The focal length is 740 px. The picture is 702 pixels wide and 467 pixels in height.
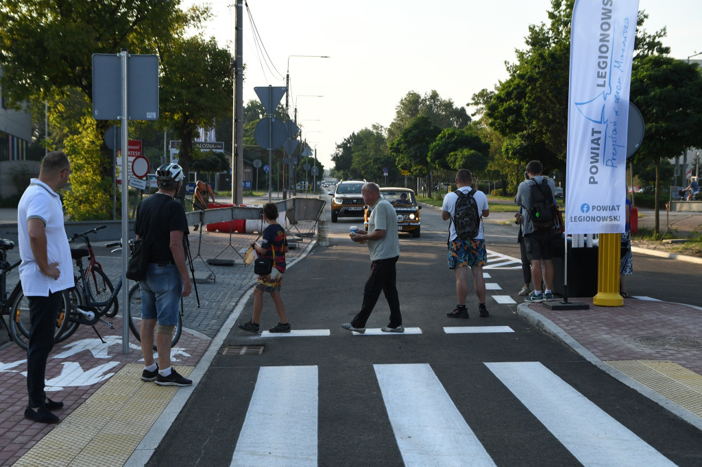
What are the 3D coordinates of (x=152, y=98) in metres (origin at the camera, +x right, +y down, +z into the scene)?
(-1.85, -1.26, 6.88)

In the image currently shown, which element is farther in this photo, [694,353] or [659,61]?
[659,61]

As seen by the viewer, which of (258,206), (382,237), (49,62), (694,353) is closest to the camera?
(694,353)

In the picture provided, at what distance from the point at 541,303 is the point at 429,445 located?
552 centimetres

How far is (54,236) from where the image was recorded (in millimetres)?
5102

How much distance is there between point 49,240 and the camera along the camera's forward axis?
200 inches

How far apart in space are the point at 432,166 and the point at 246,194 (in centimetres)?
1927

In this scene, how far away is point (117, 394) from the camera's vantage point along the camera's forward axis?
18.6 feet

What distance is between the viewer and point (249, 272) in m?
13.7

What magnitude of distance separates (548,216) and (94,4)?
1616 centimetres

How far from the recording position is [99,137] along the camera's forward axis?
856 inches

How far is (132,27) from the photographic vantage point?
2133cm

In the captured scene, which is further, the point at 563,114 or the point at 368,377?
the point at 563,114

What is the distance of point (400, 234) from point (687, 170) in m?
51.4

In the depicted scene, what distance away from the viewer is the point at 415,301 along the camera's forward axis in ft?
34.4

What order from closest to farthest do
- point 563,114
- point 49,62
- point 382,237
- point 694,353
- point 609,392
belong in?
point 609,392 → point 694,353 → point 382,237 → point 49,62 → point 563,114

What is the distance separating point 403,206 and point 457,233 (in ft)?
43.6

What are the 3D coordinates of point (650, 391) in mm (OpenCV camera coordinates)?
(2308, 1219, 5695)

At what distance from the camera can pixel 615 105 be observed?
916 cm

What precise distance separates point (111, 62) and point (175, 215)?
2036 millimetres

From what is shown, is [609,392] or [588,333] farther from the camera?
[588,333]

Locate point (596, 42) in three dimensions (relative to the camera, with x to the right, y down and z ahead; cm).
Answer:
(301, -235, 905)

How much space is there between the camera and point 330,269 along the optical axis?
14344mm
